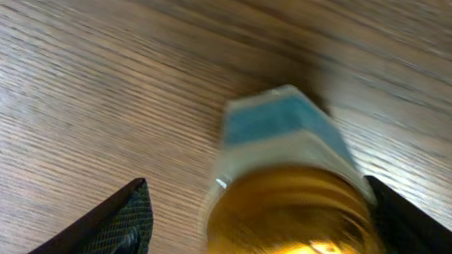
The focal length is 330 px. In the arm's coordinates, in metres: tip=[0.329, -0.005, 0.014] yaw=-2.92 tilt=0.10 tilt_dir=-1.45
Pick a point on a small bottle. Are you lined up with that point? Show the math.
Small bottle: pixel (290, 200)
Where the gripper would land: (254, 145)
Offset right in the picture ≈ 0.007 m
Offset up in the picture ≈ 0.018 m (measured in the arm's xy plane; from this camera angle, the point appears below the landing spot)
Picture right, in the arm's axes = (cos(yaw), sin(yaw)) = (cos(-2.92), sin(-2.92)) = (-0.976, -0.220)
Picture up, in the arm's axes = (-sin(yaw), cos(yaw)) = (0.220, -0.976)
Move = offset right × picture right + offset up × picture up = 0.007 × (-0.976, -0.220) + 0.018 × (0.220, -0.976) = (-0.003, -0.019) m
New position = tip + move = (0.329, -0.005) + (-0.003, -0.019) = (0.326, -0.024) m
Distance to move = √((-0.003)² + (-0.019)²) = 0.019 m
Lined up (within 0.02 m)? 0.019 < 0.02, so yes
